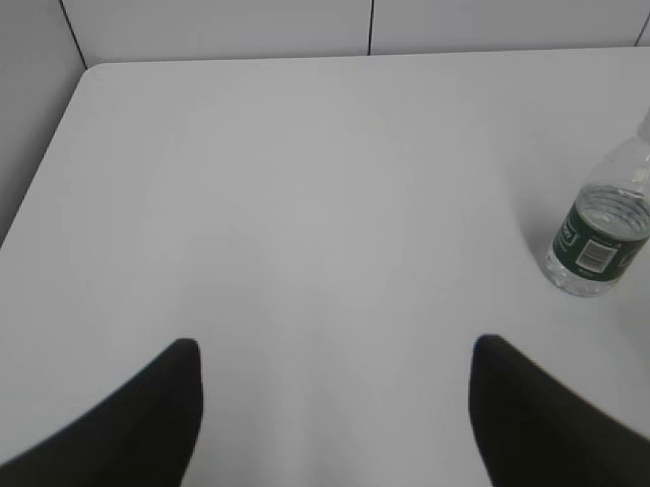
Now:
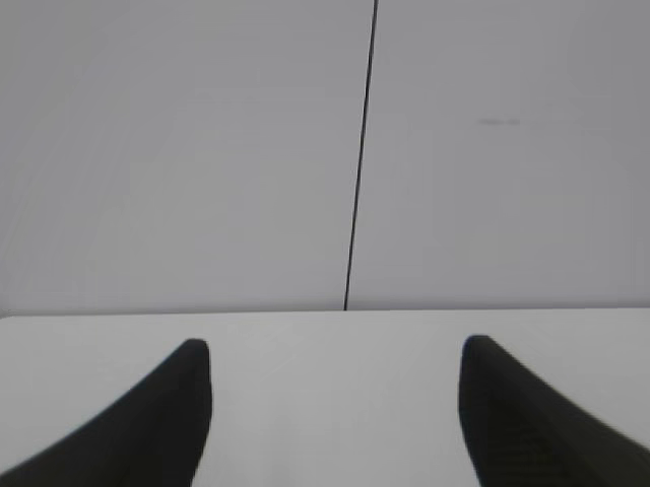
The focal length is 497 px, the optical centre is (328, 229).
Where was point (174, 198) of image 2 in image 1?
out of view
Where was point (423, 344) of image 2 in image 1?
[572, 115]
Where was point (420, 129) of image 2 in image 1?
out of view
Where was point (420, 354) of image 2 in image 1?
[569, 121]
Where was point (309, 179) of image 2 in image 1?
out of view
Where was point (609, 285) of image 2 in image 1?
out of view
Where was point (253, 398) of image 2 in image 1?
[432, 130]
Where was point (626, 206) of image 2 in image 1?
out of view
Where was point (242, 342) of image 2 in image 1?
[424, 97]
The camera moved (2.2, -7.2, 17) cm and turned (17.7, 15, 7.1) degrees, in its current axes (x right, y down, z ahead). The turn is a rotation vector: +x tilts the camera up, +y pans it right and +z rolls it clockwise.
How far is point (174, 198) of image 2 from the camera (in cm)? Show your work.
Match in image 1: out of view, so can't triangulate
Depth by eye ≈ 50.0 cm
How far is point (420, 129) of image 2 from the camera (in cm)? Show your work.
Match in image 1: out of view, so can't triangulate
Depth by eye ≈ 50.8 cm
